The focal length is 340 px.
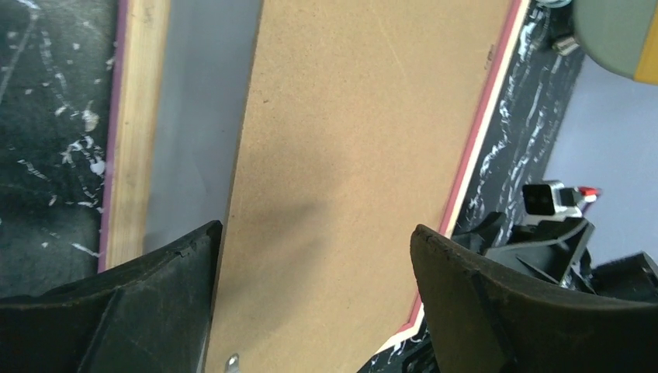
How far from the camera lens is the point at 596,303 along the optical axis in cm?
6.1

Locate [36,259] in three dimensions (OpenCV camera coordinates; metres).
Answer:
(-0.133, 0.032, 0.154)

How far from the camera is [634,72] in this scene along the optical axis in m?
0.37

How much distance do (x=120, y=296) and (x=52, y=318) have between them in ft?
0.06

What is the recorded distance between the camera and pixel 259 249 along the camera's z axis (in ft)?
0.48

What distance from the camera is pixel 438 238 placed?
4.76 inches

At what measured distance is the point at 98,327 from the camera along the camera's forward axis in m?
0.07

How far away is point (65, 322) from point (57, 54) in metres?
0.13

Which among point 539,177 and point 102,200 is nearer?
point 102,200

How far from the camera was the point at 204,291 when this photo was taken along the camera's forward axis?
124mm

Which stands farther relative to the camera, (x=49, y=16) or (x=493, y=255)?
(x=493, y=255)

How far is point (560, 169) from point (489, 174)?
284mm

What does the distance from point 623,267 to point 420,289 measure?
0.38 meters

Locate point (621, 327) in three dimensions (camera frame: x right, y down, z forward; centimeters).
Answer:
(4.2, 1.9, 4.6)

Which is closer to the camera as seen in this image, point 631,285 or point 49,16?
point 49,16

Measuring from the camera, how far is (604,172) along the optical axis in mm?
567

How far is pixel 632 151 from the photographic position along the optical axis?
1.762 ft
